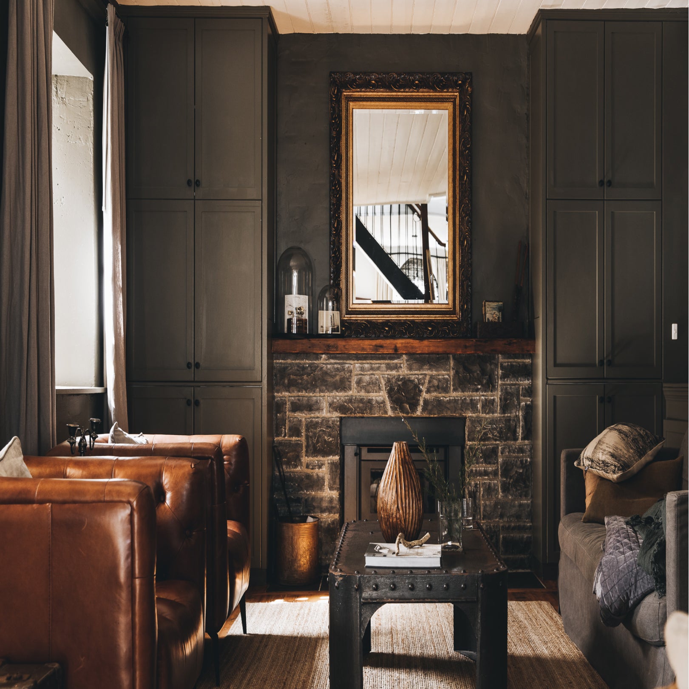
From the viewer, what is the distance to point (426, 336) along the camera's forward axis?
3.91m

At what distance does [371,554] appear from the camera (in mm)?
2113

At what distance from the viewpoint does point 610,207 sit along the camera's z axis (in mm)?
3686

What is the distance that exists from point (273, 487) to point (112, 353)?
3.86 feet

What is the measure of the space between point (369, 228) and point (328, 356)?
0.81 metres

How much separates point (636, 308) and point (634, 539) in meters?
1.96

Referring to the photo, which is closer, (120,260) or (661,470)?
(661,470)

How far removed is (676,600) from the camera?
5.78 ft

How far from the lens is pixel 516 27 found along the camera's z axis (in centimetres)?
386

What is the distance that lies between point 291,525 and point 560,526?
143 centimetres

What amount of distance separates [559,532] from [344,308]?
69.0 inches

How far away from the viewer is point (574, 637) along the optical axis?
8.82 ft

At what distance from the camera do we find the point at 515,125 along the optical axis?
3945 millimetres

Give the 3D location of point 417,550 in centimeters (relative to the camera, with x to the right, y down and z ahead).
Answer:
(24, 67, 214)

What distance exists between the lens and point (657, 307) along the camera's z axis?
12.1 ft

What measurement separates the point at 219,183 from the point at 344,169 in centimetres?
76

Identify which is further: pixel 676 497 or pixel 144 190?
pixel 144 190

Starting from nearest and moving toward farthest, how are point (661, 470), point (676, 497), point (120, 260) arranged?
point (676, 497), point (661, 470), point (120, 260)

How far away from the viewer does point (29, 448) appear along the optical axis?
7.96 feet

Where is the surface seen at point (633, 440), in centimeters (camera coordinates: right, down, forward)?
(121, 40, 275)

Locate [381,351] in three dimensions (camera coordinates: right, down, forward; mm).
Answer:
(212, 40, 3734)

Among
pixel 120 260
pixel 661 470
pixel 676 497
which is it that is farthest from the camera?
pixel 120 260

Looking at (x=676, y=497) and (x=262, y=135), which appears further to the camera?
(x=262, y=135)
